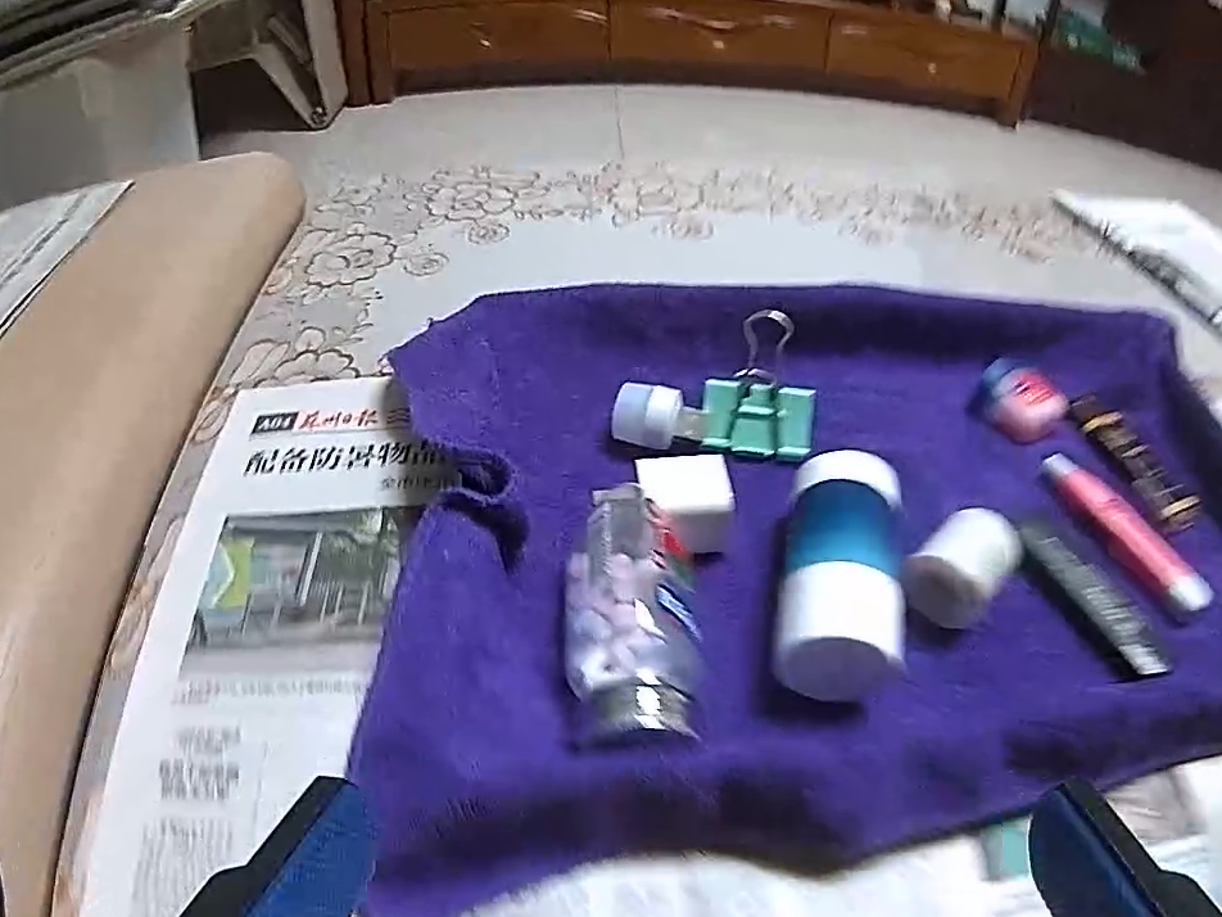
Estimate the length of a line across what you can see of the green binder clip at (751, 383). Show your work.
Physical span ~ 3.9 cm
Opposite edges: (706, 380), (807, 387)
Span in pixels = sqrt((807 - 706)**2 + (387 - 380)**2) = 101 px
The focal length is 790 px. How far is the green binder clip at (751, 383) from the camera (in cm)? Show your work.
Depth = focal length * physical span / span in pixels = 790 * 3.9 / 101 = 30.5 cm
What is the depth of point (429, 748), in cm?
18.1
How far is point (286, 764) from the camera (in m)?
0.208
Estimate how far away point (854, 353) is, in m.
0.339
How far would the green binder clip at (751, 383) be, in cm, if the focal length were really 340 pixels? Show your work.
Depth = focal length * physical span / span in pixels = 340 * 3.9 / 101 = 13.1 cm
